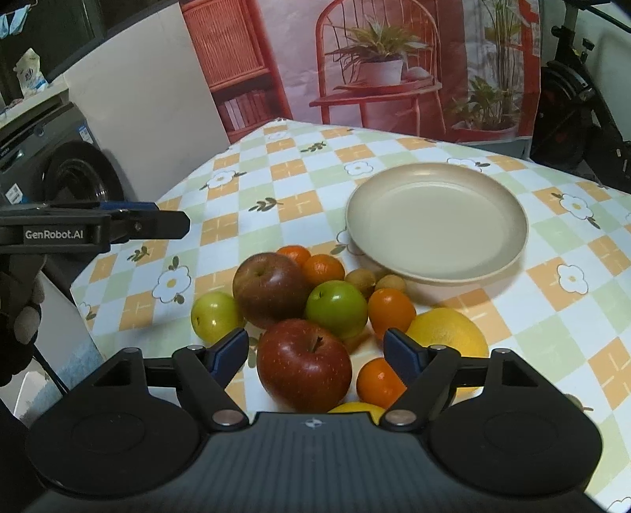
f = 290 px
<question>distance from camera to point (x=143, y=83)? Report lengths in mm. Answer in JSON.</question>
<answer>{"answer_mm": 881}</answer>
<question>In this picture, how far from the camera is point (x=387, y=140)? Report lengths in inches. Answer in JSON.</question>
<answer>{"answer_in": 18.4}</answer>
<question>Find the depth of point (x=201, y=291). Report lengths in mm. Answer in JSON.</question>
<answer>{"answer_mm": 307}</answer>
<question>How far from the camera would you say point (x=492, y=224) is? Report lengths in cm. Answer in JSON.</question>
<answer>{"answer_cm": 27.5}</answer>
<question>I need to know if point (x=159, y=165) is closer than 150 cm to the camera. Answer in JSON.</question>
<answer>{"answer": true}</answer>
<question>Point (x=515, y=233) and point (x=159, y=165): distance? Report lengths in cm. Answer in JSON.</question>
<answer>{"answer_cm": 133.3}</answer>
